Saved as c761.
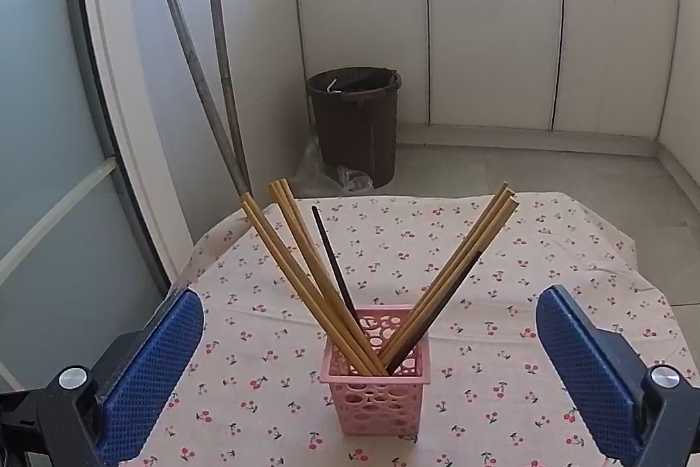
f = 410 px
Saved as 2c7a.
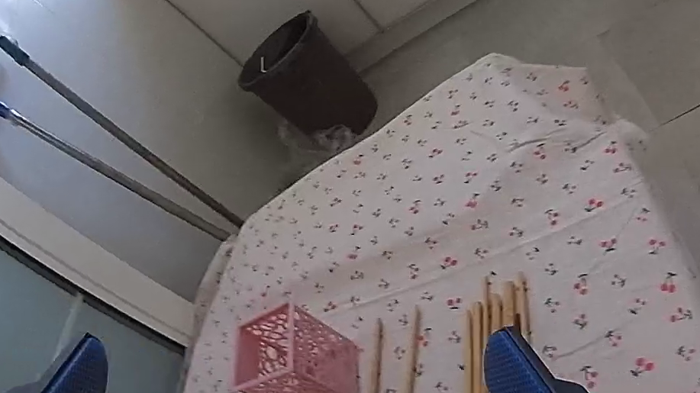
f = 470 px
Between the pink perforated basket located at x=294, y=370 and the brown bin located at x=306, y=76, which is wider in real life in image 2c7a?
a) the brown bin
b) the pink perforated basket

a

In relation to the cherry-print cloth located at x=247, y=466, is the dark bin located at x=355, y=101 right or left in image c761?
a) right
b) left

a

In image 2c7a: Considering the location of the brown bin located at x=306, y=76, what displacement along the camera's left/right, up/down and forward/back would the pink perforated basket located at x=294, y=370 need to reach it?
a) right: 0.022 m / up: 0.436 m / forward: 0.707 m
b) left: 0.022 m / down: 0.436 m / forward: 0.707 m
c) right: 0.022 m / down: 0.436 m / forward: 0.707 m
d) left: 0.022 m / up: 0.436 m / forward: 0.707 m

a

